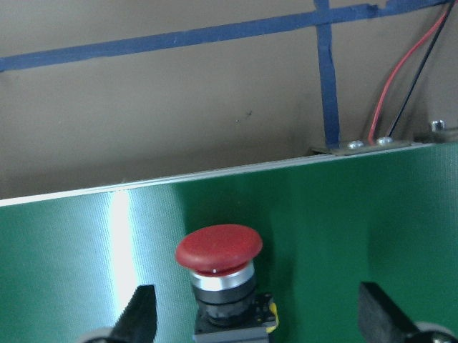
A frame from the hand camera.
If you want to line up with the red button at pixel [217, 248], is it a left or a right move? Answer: left
